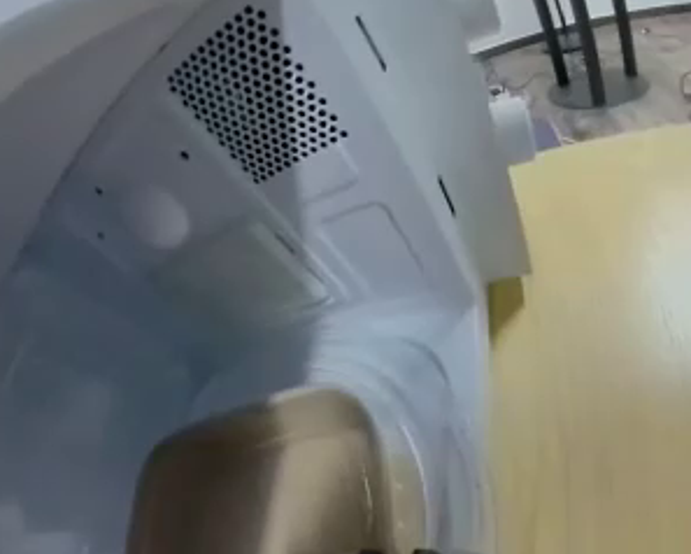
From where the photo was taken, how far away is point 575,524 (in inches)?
4.43

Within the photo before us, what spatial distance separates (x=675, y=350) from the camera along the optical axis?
14.1 cm

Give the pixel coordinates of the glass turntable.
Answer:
(431,410)

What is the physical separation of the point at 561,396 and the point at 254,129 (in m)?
0.195

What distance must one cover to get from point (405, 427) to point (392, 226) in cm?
9.6

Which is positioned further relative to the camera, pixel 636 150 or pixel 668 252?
pixel 636 150

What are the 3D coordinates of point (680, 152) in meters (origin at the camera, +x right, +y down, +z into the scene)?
(0.277, -0.131, 0.234)

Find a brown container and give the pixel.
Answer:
(243, 494)

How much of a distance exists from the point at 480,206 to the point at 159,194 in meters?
0.163

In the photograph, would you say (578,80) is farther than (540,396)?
Yes

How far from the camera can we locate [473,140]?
0.168 metres

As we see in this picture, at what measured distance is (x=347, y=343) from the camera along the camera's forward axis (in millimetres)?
204

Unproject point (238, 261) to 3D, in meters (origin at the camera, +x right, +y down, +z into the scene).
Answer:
(-0.058, -0.009, 0.196)

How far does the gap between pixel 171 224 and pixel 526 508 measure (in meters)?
0.230

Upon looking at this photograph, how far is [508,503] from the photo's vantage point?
135mm

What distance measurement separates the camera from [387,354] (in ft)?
0.619

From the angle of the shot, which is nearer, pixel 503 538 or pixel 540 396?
pixel 503 538

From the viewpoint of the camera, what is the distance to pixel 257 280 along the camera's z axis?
0.205m

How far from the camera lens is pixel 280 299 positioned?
0.214 meters
